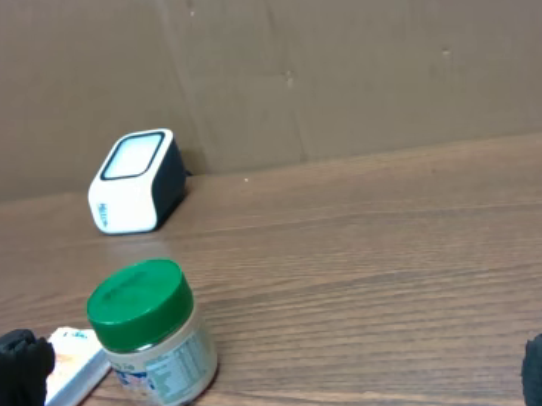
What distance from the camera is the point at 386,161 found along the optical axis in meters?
0.593

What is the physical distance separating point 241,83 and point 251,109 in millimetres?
38

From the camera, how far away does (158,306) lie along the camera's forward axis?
0.302 metres

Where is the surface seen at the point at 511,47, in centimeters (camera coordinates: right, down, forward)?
(27.5, -17.6, 52.2)

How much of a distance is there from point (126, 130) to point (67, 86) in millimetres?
105

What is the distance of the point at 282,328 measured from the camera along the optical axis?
1.240 ft

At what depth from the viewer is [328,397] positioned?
1.021 ft

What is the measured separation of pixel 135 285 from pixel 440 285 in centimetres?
22.8

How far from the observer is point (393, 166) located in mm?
574

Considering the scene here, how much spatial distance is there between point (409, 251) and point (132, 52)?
1.495 ft

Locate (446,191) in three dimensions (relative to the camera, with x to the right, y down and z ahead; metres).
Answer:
(0.185, -0.013, 0.494)

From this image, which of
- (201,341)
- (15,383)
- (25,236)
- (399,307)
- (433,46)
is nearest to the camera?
(15,383)

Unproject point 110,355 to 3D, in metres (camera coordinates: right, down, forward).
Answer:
(-0.102, 0.097, 0.316)

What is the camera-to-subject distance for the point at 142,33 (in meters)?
0.629

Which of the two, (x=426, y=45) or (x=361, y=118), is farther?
(x=361, y=118)

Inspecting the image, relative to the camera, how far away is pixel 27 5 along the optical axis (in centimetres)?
65.3

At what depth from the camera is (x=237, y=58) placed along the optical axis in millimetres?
612

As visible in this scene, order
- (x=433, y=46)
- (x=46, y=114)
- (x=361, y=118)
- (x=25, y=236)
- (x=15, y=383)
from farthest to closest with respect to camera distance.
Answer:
(x=46, y=114)
(x=25, y=236)
(x=361, y=118)
(x=433, y=46)
(x=15, y=383)

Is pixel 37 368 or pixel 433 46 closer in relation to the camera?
pixel 37 368

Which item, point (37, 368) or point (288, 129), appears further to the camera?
point (288, 129)

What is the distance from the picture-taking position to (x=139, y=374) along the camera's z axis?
0.314m

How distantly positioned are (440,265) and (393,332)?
83 mm

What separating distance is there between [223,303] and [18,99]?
20.72 inches
